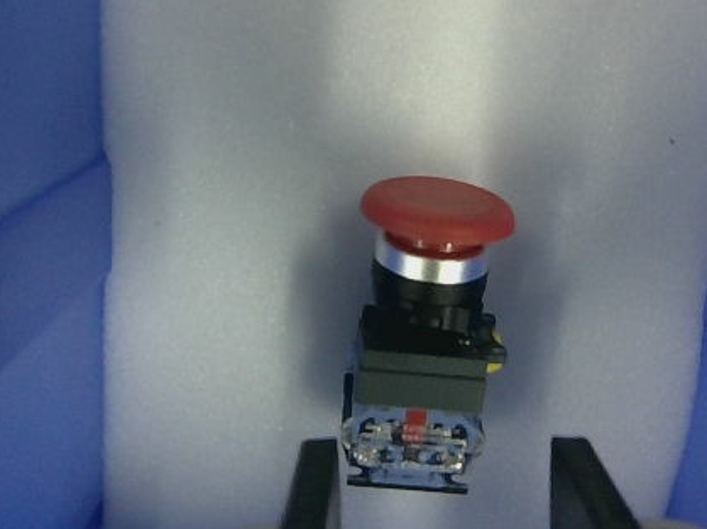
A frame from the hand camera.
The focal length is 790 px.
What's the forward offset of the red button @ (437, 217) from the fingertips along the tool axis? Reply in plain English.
Measured along the approach axis, the fingertips are short of the red button @ (437, 217) by 0.037m.

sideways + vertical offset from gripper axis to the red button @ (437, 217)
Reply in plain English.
The in-plane displacement from the gripper axis to the red button @ (437, 217) amounts to 0.001m to the right and 0.050m up.

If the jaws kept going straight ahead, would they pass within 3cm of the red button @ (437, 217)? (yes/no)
No.

